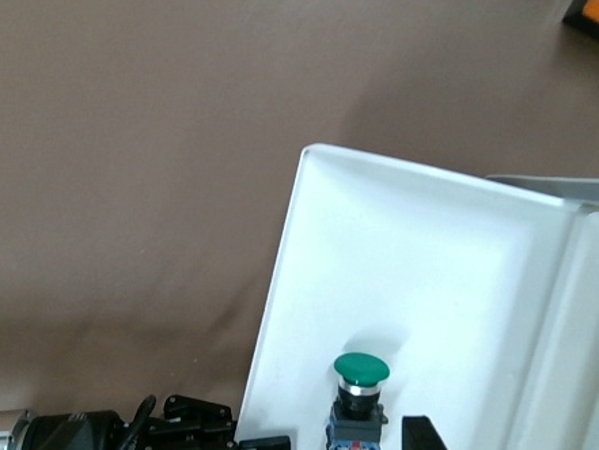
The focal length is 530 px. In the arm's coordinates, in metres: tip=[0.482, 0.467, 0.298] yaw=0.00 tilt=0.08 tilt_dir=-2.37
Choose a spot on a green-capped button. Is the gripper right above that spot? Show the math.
Green-capped button: at (357, 369)
Going straight down, the gripper lands at: (280, 267)
Gap right in the picture ≈ 0.053 m
Gap up in the picture ≈ -0.066 m
Picture right, in the arm's axes = (cos(yaw), sin(yaw)) = (cos(0.00), sin(0.00)) = (1.000, 0.000)
Picture up, in the arm's axes = (-sin(yaw), cos(yaw)) = (0.000, 1.000)
Move = gap right * picture right + gap up * picture up = 0.053 * (1.000, 0.000) + (-0.066) * (0.000, 1.000) = (0.053, -0.066) m
Target = tip + move = (0.482, 0.467) + (0.053, -0.066) = (0.535, 0.401) m
Length of the move = sqrt(0.053^2 + (-0.066)^2) = 0.085 m
Lined up (within 0.02 m)? 0.085 >= 0.02, so no
